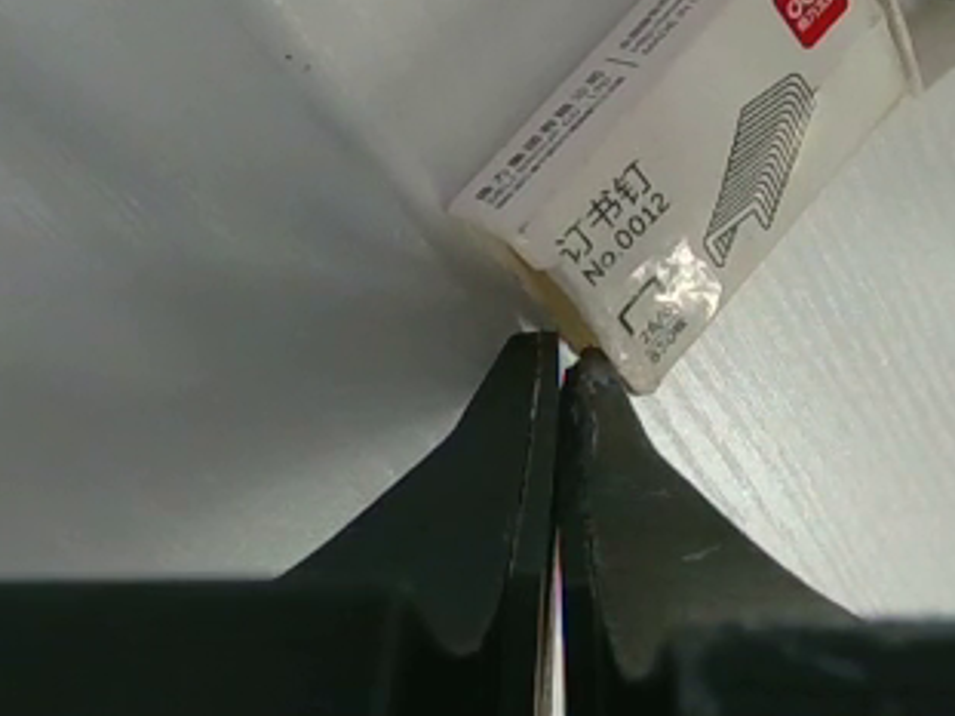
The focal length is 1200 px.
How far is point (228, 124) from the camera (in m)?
0.120
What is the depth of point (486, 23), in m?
0.134
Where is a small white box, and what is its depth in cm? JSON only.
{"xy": [643, 192], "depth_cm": 13.2}
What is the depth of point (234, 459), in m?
0.131
